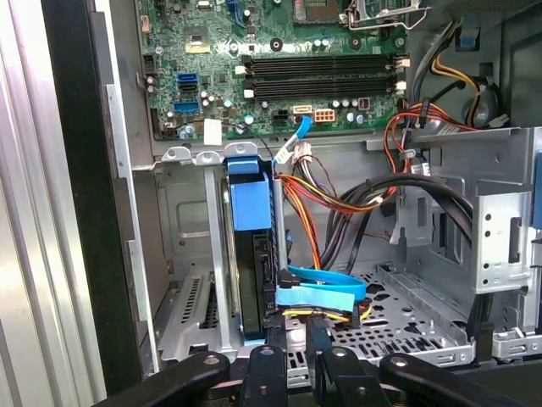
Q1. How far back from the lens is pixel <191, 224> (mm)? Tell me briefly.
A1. Pixel <191, 224> has a depth from the camera of 348 millimetres.

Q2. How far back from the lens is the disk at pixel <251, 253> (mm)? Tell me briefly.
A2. The disk at pixel <251, 253> has a depth from the camera of 198 millimetres.

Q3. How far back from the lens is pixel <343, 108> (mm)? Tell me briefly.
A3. Pixel <343, 108> has a depth from the camera of 328 millimetres.

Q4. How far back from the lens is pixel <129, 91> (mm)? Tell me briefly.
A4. Pixel <129, 91> has a depth from the camera of 258 millimetres.

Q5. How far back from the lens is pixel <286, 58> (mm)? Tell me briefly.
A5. Pixel <286, 58> has a depth from the camera of 314 millimetres.

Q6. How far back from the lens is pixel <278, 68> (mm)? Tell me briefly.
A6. Pixel <278, 68> has a depth from the camera of 314 millimetres.

